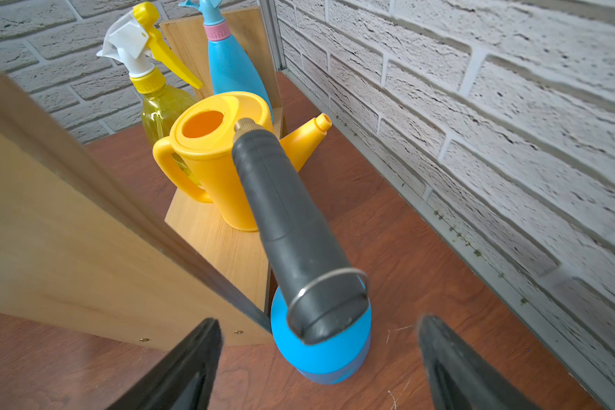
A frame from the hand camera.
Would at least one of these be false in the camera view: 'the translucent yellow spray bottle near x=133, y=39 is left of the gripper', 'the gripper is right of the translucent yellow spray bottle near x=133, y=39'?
no
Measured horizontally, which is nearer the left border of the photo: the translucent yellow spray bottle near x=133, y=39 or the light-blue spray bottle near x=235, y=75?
the translucent yellow spray bottle
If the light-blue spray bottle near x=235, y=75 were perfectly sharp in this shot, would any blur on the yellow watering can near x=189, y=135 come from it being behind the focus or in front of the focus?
in front of the focus
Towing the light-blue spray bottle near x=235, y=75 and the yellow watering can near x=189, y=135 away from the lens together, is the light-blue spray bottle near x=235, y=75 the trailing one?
no
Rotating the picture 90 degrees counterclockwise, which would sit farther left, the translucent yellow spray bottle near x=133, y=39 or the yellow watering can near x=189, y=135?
the translucent yellow spray bottle
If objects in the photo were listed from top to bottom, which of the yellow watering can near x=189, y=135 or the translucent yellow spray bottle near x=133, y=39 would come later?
the yellow watering can
